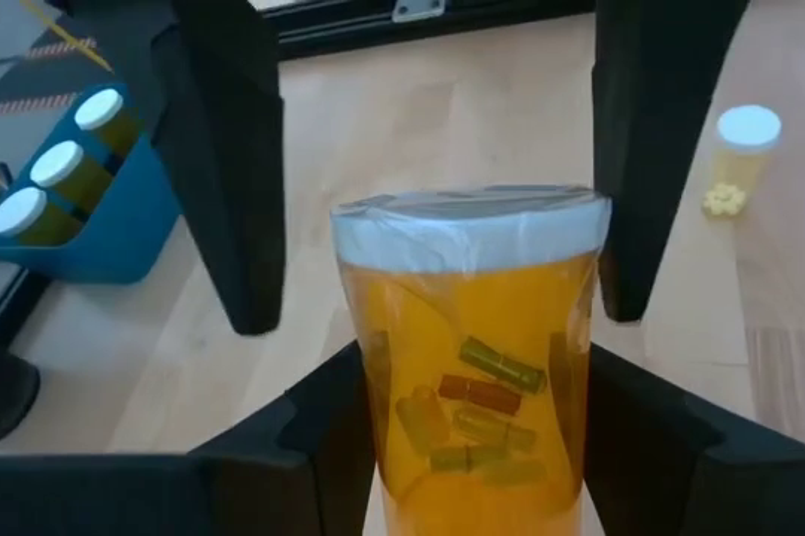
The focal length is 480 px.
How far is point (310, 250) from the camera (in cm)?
35.4
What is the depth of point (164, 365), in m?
0.340
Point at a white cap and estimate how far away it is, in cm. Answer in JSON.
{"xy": [495, 228], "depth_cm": 6.1}
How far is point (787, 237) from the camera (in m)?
0.255
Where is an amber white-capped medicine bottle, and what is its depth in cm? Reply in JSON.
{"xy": [747, 125], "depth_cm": 22.6}
